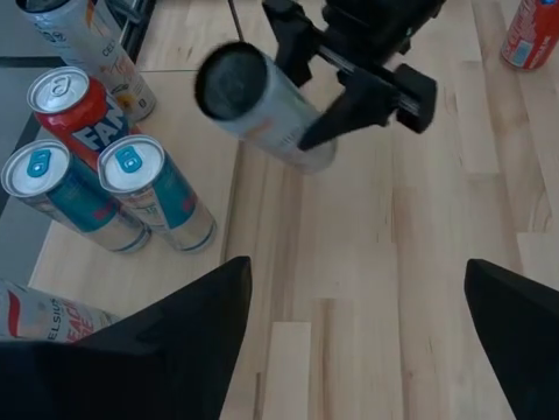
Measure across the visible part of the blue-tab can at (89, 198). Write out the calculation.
Actual size ≈ 13.5 cm
Edges: (11, 155), (150, 232)
Apparent size = √((150 − 11)² + (232 − 155)²) = 159 px
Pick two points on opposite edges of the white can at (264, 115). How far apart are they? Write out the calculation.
Actual size ≈ 5.0 cm
Edges: (247, 141), (289, 81)
Apparent size = √((289 − 247)² + (141 − 81)²) = 73 px
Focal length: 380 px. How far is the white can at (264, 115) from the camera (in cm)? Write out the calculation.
Depth = focal length × actual size ÷ apparent size = 380 × 5.0 ÷ 73 = 26.0 cm
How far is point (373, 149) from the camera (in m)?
0.49
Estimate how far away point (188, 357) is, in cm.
6.5
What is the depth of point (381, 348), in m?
0.39
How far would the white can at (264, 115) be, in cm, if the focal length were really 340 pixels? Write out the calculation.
Depth = focal length × actual size ÷ apparent size = 340 × 5.0 ÷ 73 = 23.3 cm
